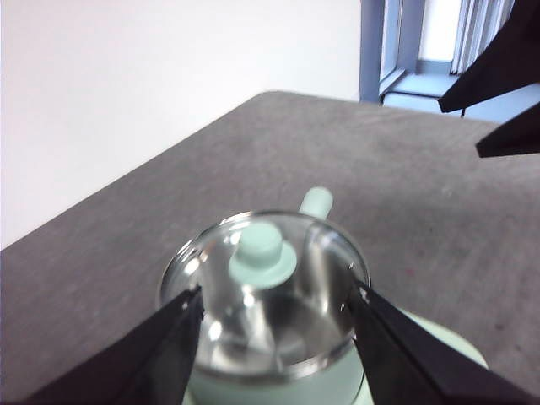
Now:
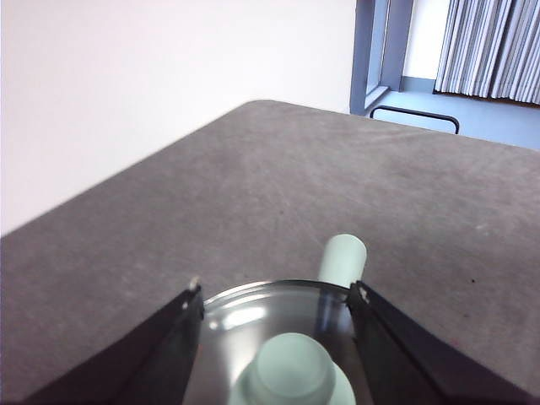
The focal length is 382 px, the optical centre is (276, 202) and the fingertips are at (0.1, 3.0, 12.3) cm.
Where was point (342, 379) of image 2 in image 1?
[289, 247]
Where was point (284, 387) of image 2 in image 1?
[254, 247]
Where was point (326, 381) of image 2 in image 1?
[278, 245]
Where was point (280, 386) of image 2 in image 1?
[252, 247]
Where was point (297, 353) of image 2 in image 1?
[263, 233]
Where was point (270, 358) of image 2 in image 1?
[247, 236]
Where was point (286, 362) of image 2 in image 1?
[256, 237]
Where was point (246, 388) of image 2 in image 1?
[238, 254]
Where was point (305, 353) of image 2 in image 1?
[267, 233]
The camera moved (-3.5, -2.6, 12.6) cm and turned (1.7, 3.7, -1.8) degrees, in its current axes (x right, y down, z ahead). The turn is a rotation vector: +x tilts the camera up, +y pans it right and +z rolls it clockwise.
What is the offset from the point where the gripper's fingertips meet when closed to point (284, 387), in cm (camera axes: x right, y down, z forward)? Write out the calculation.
Match in image 1: (254, 247)
Lens distortion: small
Corrected for the turn = (254, 247) rotated by (-1.7, -3.7, 1.8) degrees = (227, 258)
Disparity in y = 258 − 387 = -129 px
Pixels from centre = 258 − 202 = 56 px
Depth = (focal length × move down − pixels from centre × move ahead) / disparity = (382 × (-2.6) − 56 × 12.6) / (-129) = (-993.2 − 705.6) / (-129) = -1698.8 / (-129) = 13.2 cm
Right of the camera = (x − centre x) × depth / focal length = (284 − 276) × 13.2 / 382 = 0.3 cm
Down from the camera = (y − centre y) × depth / focal length = (387 − 202) × 13.2 / 382 = 6.4 cm
From the fingertips = (right, down, depth) − fingertips = (0.3, 6.4, 13.2) − (0.1, 3.0, 12.3) = (0.2, 3.4, 0.9) cm
Between the fingers? no
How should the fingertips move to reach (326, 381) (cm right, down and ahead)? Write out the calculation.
Match in image 1: (278, 245)
Lens distortion: small
Corrected for the turn = (278, 245) rotated by (-1.7, -3.7, 1.8) degrees = (252, 256)
Disparity in y = 256 − 381 = -125 px
Pixels from centre = 256 − 202 = 54 px
Depth = (focal length × move down − pixels from centre × move ahead) / disparity = (382 × (-2.6) − 54 × 12.6) / (-125) = (-993.2 − 680.4) / (-125) = -1673.6 / (-125) = 13.4 cm
Right of the camera = (x − centre x) × depth / focal length = (326 − 276) × 13.4 / 382 = 1.8 cm
Down from the camera = (y − centre y) × depth / focal length = (381 − 202) × 13.4 / 382 = 6.3 cm
From the fingertips = (right, down, depth) − fingertips = (1.8, 6.3, 13.4) − (0.1, 3.0, 12.3) = (1.7, 3.3, 1.1) cm
Between the fingers? no
